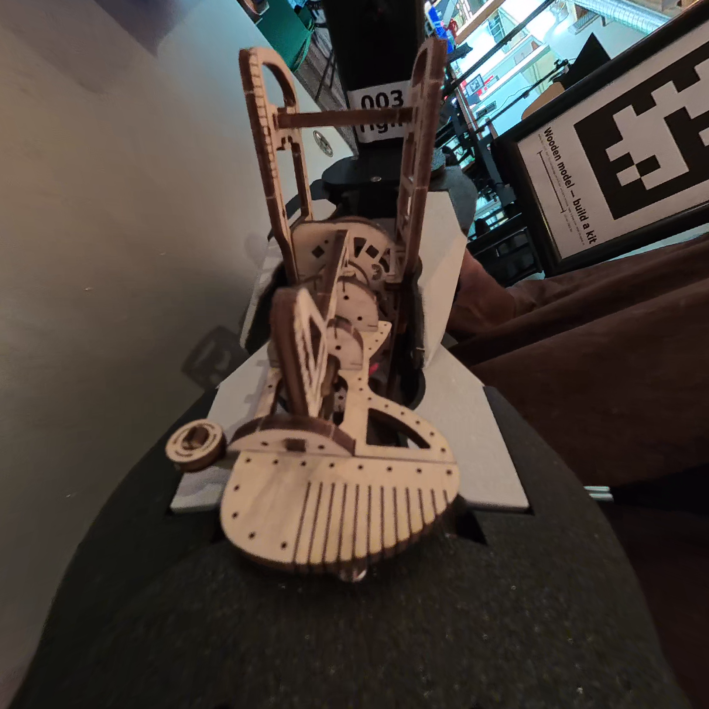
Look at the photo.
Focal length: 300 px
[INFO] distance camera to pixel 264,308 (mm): 121
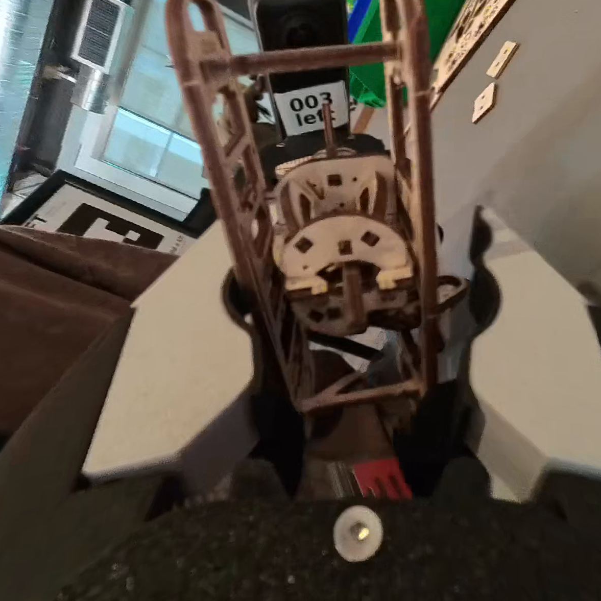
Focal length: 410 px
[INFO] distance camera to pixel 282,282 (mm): 118
